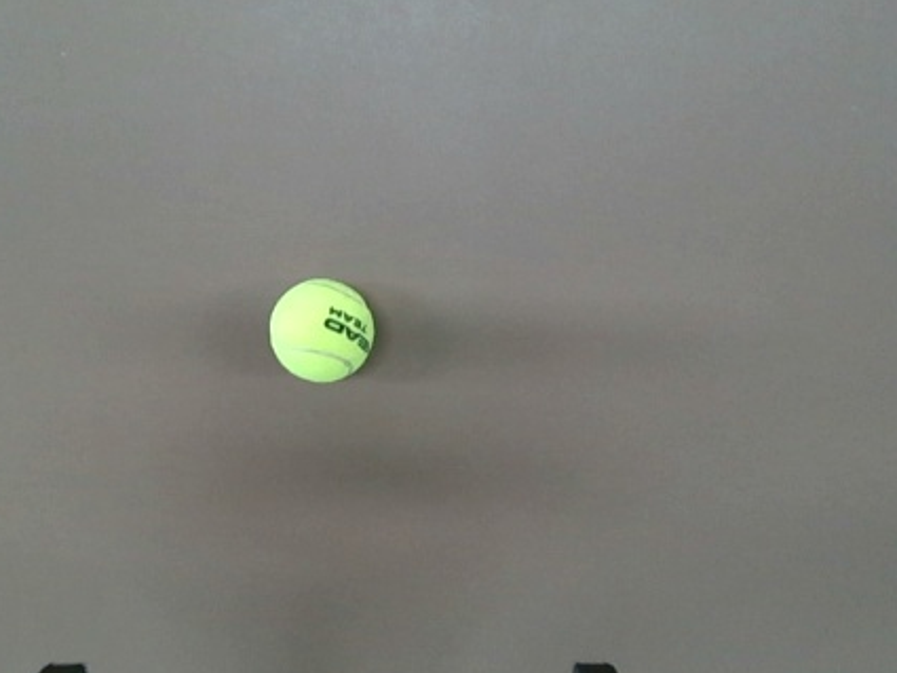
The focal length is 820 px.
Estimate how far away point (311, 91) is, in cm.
51.0
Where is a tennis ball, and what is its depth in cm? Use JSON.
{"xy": [323, 317], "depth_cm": 49.4}
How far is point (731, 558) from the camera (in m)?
0.574
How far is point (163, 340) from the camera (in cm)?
56.3
